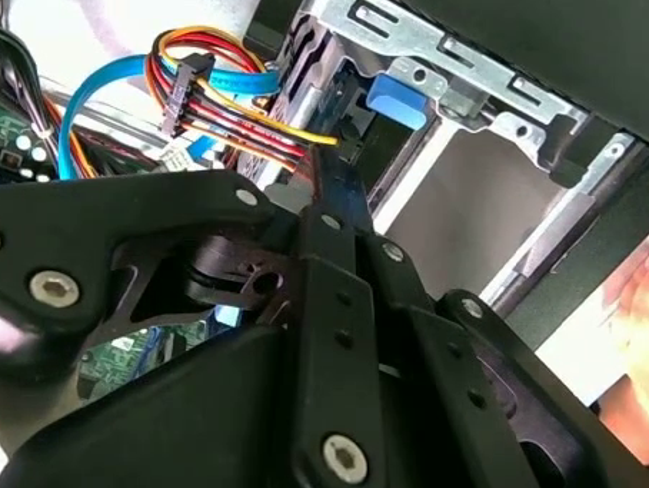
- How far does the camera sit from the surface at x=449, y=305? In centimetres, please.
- approx. 12.0 cm
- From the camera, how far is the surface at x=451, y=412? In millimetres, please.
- approx. 82 mm
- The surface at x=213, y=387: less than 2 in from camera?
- nope
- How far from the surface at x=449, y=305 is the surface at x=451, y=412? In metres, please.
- approx. 0.040 m
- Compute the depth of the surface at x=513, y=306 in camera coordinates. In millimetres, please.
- approx. 183 mm
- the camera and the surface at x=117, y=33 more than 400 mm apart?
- nope
